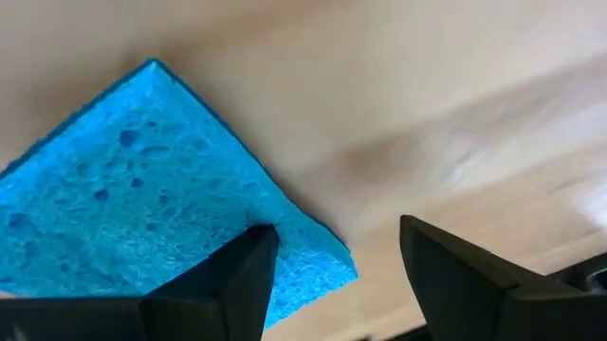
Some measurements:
> I'm aiming for the blue sponge at [139, 188]: left or right from here?
Left.
> Estimate the distance from the camera to the blue sponge at [139, 188].
77 mm.
> How much do I need to move up or down, in my own frame, to center the gripper on the blue sponge at [139, 188]?
Up 26 mm.
